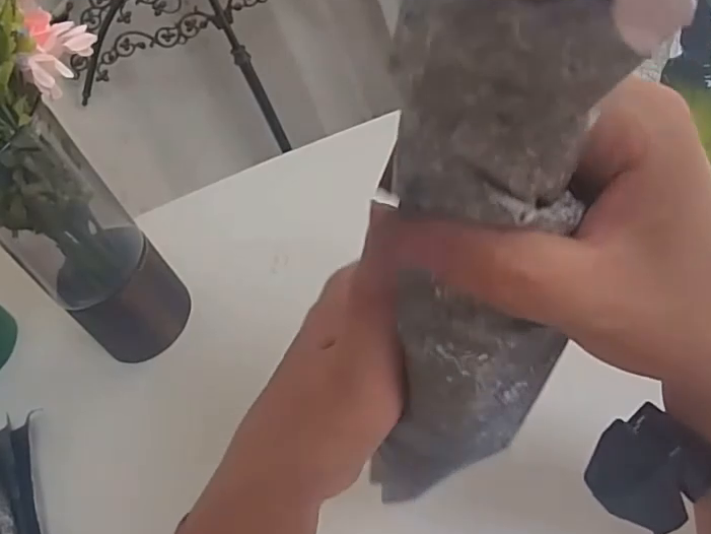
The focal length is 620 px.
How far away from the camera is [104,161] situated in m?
1.134

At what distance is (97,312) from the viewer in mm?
498

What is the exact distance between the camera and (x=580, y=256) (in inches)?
5.36

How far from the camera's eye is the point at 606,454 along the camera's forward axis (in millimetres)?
215

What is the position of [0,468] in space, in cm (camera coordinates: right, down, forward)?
(-31.8, 18.1, 47.6)

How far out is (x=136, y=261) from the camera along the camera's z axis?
1.629ft

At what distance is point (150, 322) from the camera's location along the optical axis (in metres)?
0.514

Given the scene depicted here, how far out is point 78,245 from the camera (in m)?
0.484

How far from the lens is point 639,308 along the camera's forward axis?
0.461ft

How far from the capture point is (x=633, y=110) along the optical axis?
0.428ft
